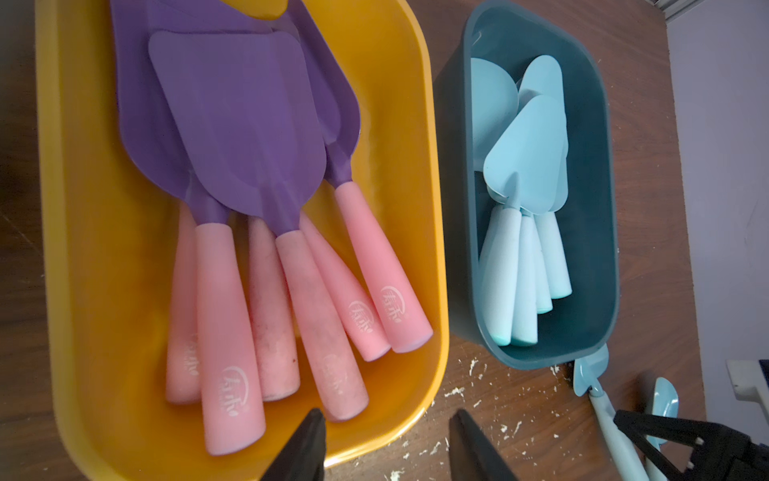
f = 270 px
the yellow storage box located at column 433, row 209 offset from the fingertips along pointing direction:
9 centimetres
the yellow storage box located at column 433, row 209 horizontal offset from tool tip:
right by 3 centimetres
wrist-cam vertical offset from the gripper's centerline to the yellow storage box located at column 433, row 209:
up by 4 centimetres
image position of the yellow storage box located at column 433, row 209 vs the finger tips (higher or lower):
higher
